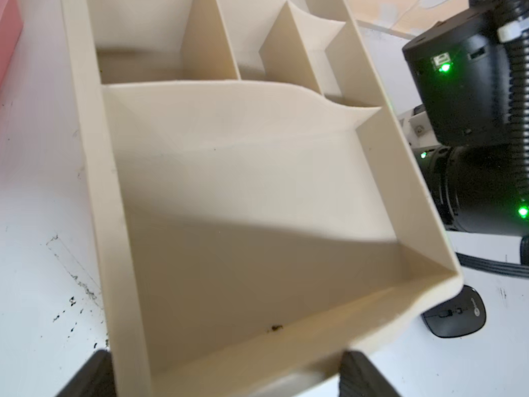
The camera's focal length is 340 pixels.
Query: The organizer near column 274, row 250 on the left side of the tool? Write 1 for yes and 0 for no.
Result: 0
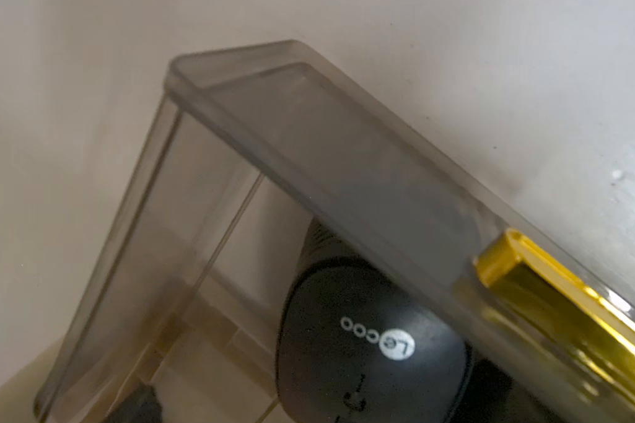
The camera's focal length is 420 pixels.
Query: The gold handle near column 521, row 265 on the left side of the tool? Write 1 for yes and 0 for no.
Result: 0
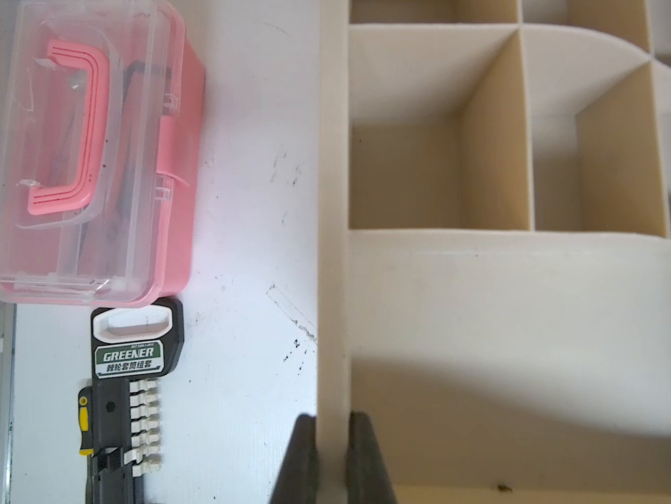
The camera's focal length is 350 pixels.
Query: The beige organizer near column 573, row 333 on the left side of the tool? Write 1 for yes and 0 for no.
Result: 0
